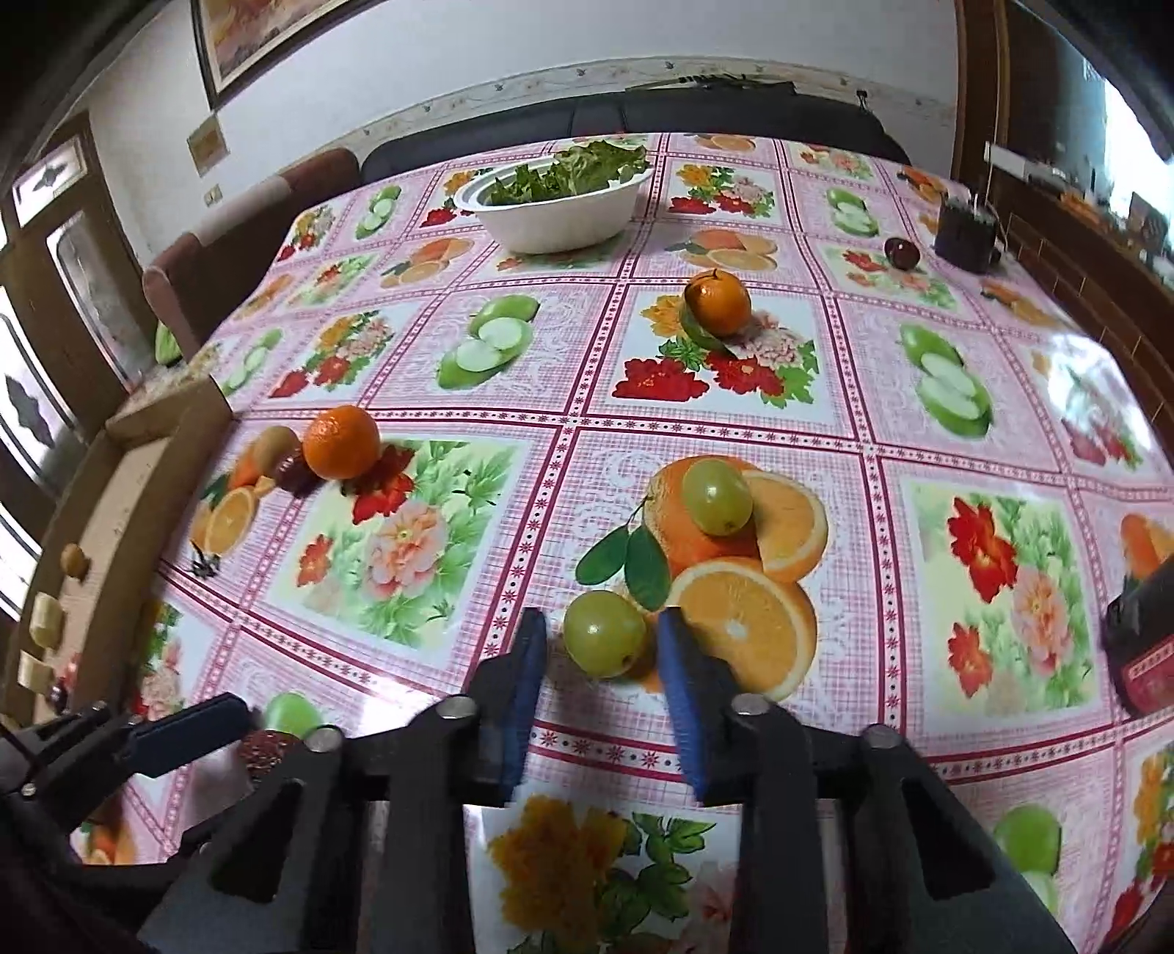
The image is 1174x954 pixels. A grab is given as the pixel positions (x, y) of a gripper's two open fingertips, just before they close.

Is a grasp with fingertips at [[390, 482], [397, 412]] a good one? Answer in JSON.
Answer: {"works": false, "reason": "slips"}

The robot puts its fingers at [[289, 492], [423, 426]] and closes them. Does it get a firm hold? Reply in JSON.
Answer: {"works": true}

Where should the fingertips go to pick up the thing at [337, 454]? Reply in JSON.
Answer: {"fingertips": [[302, 462], [406, 454]]}

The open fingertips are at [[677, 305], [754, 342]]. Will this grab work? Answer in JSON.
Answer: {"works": true}

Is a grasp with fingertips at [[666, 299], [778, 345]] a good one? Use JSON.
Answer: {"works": true}

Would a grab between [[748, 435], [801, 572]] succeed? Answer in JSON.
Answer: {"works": false, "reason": "misses"}

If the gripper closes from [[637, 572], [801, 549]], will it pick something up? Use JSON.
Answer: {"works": false, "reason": "misses"}

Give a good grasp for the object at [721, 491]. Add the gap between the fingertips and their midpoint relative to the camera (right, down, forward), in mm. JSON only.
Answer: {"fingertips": [[649, 497], [782, 517]], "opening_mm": 45, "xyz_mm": [38, 1, 145]}

